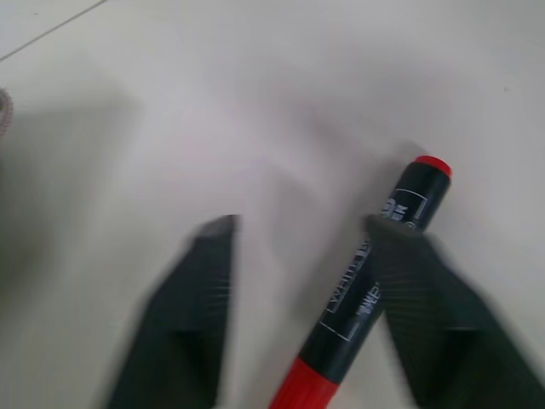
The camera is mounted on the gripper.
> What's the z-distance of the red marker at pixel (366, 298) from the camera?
12.2 cm.
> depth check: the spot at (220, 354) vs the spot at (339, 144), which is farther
The spot at (339, 144).
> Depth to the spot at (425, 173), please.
13.4 cm.
